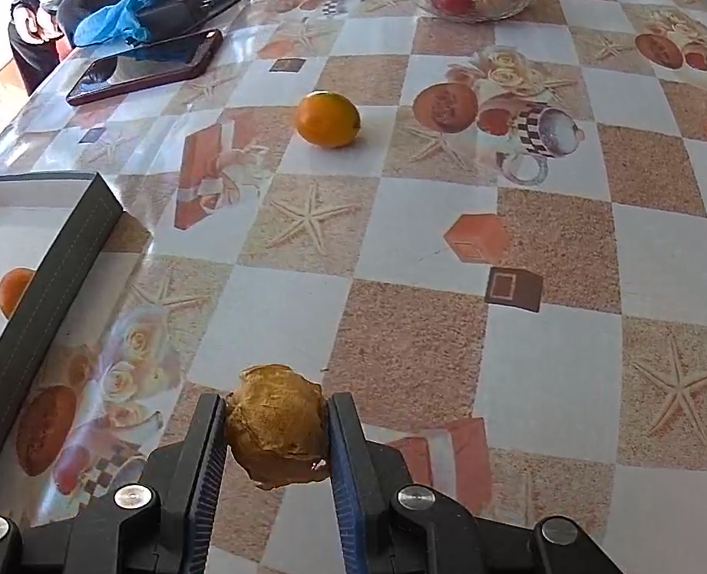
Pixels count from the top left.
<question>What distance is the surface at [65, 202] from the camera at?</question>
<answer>I'd estimate 0.288 m.</answer>
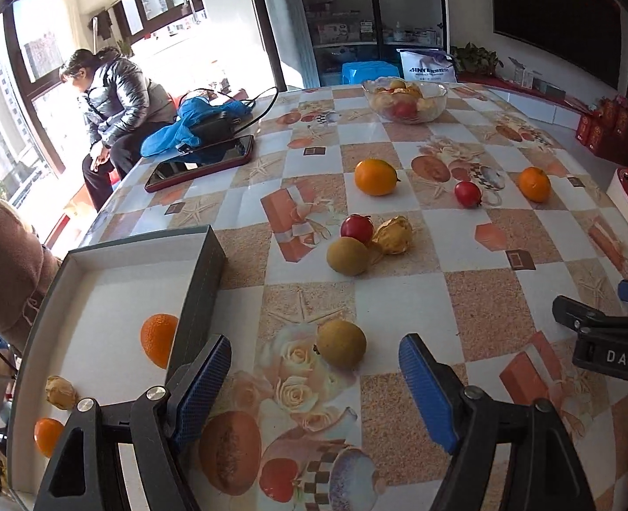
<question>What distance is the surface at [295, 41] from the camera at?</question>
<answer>I'd estimate 1.092 m.</answer>
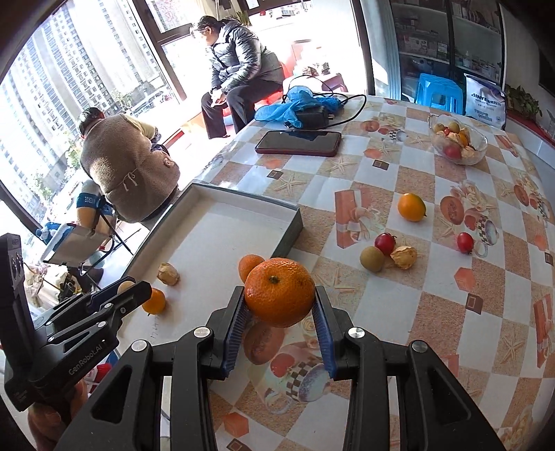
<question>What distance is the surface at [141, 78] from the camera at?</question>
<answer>I'd estimate 1.427 m.</answer>
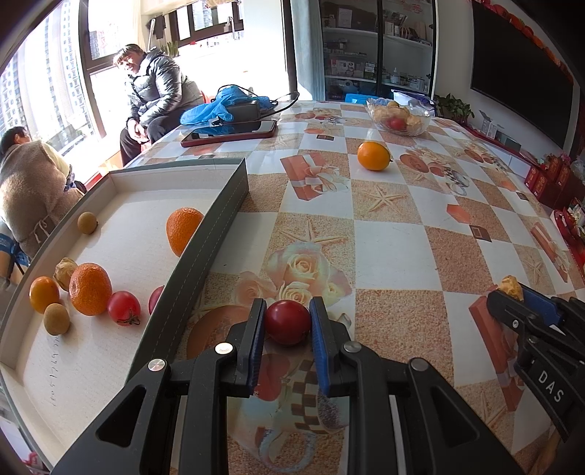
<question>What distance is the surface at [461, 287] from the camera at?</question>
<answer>I'd estimate 0.126 m.</answer>
